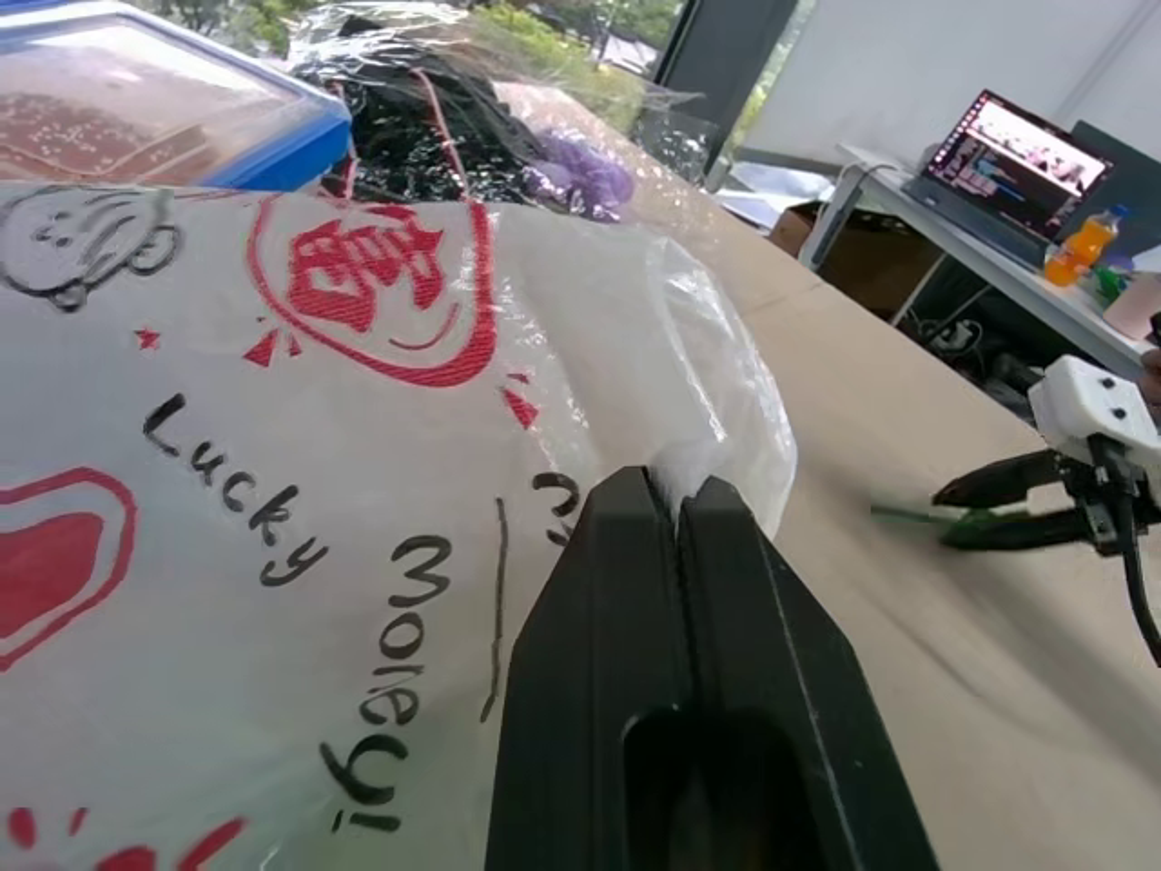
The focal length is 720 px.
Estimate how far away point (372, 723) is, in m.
0.091
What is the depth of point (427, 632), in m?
0.097
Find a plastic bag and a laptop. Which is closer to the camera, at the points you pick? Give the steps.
Plastic bag: at (312, 427), depth ~ 11.5 cm
Laptop: at (1009, 176), depth ~ 127.3 cm
Compare the depths: 11.5 < 127.3
Closer: plastic bag
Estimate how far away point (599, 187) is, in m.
0.458
